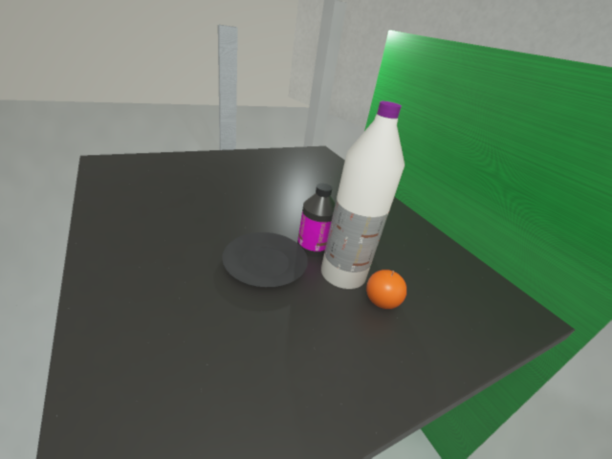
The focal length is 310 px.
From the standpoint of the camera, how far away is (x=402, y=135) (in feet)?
3.558

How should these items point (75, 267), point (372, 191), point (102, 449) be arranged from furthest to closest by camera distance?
1. point (75, 267)
2. point (372, 191)
3. point (102, 449)

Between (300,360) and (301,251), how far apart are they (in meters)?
0.224

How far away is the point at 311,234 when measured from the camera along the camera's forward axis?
1.965ft

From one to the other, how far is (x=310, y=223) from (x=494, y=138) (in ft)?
1.892

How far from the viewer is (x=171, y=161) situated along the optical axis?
0.896 m

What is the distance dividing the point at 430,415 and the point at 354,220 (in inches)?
11.00

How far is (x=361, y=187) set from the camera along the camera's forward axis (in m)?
0.456

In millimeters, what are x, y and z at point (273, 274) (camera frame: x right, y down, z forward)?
(-58, 82, 562)

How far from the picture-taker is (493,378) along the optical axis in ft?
1.494

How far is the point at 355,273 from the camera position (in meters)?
0.544

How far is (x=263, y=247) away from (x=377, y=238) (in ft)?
0.755

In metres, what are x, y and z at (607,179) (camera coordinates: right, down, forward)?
(0.607, -0.101, 0.626)

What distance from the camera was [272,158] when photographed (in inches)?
40.11

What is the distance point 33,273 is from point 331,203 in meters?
1.792

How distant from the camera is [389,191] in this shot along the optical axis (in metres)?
0.462

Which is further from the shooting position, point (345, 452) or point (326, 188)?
point (326, 188)

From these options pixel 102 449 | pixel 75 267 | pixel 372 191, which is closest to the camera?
pixel 102 449

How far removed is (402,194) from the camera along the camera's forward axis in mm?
1128

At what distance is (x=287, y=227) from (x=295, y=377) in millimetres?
353

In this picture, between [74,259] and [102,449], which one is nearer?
[102,449]

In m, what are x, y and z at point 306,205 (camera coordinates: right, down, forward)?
(0.001, -0.046, 0.588)
